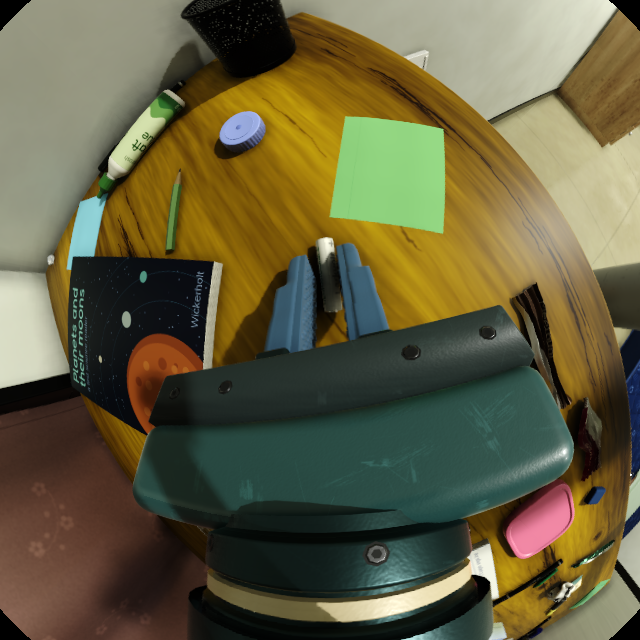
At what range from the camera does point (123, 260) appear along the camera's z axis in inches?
6.82

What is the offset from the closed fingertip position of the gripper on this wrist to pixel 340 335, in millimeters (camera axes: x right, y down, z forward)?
(9, 42, 8)

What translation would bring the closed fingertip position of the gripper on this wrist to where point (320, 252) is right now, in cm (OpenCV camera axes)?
(-0.3, -0.7, -0.2)

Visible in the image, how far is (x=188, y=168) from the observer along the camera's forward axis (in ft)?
0.567

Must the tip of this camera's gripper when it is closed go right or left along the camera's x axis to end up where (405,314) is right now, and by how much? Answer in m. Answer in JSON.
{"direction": "right", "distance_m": 0.048}

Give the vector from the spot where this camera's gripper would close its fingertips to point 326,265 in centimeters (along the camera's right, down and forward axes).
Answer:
(0.0, 0.1, -0.3)

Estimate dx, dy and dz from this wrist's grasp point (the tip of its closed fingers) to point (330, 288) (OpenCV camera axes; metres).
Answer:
(0.003, 0.015, -0.003)

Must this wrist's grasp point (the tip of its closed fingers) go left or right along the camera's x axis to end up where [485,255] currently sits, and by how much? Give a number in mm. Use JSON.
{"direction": "right", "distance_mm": 102}

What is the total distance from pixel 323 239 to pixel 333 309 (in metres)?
0.041

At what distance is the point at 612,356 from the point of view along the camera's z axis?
116 mm

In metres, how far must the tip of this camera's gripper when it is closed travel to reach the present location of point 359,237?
0.028

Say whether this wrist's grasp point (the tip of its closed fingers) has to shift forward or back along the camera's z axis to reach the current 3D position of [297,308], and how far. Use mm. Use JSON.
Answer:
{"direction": "back", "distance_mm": 41}

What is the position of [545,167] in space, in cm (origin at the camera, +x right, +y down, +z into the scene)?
(102.8, -69.5, 71.7)

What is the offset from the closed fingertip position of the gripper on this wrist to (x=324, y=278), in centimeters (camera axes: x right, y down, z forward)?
(-0.1, 0.9, -0.2)

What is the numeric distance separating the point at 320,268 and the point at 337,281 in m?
0.012

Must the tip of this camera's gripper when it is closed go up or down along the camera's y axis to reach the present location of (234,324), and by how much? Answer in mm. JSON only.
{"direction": "down", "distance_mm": 36}

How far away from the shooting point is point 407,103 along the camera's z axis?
14.0cm

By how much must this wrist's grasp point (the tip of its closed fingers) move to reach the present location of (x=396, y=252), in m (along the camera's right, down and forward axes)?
(0.043, -0.008, 0.000)

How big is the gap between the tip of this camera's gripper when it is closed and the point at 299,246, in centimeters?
2.4
